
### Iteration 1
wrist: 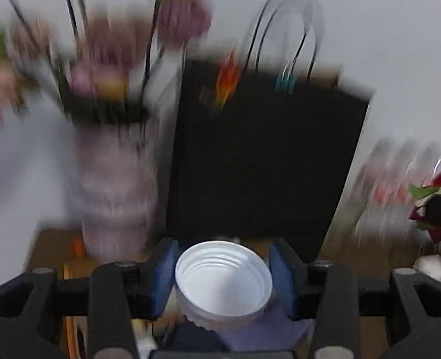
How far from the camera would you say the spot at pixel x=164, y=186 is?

25.1 inches.

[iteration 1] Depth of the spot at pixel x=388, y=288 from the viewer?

3.7 inches.

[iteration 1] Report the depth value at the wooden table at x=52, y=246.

23.0 inches.


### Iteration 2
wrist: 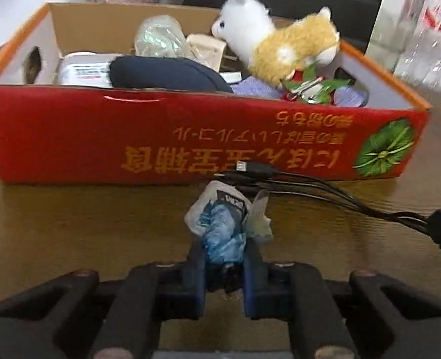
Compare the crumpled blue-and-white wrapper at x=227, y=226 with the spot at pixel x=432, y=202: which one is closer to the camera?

The crumpled blue-and-white wrapper at x=227, y=226.

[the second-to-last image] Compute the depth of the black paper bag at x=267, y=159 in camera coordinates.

20.8 inches.

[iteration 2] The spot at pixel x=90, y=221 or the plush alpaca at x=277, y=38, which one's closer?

The spot at pixel x=90, y=221.

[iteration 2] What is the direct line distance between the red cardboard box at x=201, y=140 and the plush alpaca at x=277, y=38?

7.7 inches.

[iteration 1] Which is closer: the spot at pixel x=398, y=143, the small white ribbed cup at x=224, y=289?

The small white ribbed cup at x=224, y=289.

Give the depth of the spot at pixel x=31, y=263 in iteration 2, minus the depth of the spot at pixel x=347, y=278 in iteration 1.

3.4 inches.

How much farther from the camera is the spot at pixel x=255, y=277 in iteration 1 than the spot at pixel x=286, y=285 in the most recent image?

1.6 inches.

